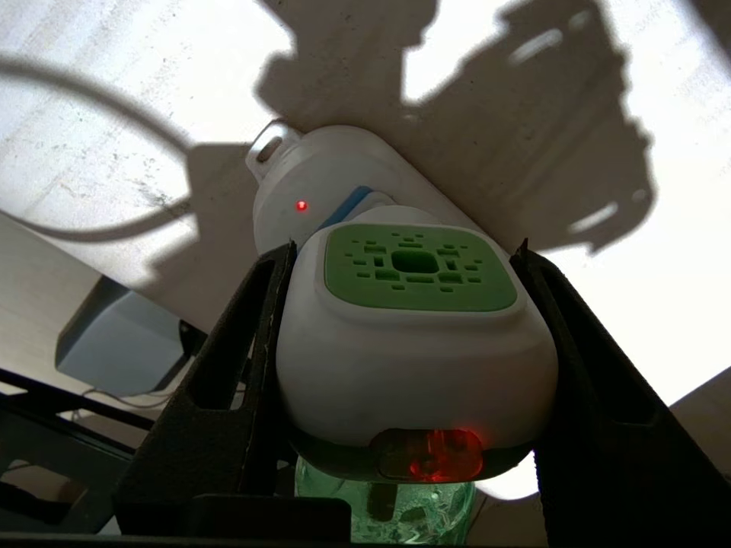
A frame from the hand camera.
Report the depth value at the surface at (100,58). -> Approximately 5.8 inches
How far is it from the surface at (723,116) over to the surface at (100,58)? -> Approximately 8.0 inches
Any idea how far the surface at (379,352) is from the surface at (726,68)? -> Approximately 6.4 inches
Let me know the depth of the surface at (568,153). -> Approximately 6.8 inches
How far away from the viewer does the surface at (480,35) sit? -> Approximately 5.9 inches
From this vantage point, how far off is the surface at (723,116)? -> Approximately 6.6 inches
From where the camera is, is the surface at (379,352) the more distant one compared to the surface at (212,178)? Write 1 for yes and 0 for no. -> 0
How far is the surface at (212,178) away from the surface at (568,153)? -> Approximately 4.9 inches
